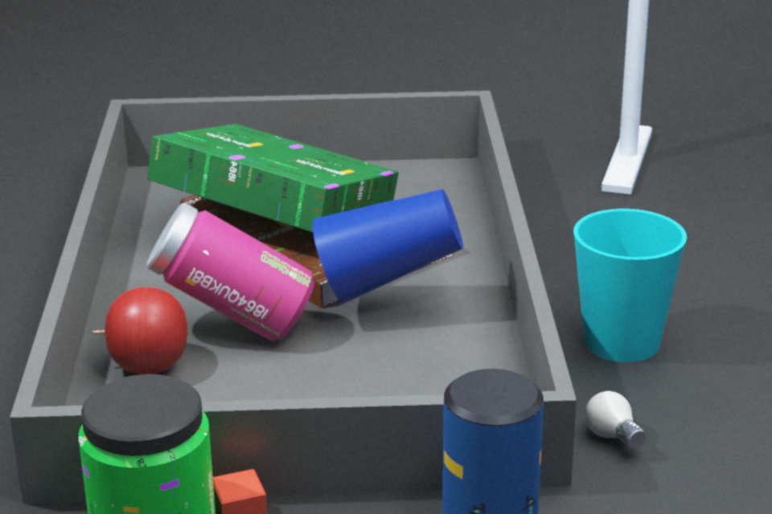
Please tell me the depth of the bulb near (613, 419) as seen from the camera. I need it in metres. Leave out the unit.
1.15
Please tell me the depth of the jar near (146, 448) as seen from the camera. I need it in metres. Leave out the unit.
0.97
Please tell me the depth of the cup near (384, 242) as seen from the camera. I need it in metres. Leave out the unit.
1.27
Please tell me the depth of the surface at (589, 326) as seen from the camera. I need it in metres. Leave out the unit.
1.27
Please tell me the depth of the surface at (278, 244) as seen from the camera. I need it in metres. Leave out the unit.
1.40
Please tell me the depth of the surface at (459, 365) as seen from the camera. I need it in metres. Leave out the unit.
1.26
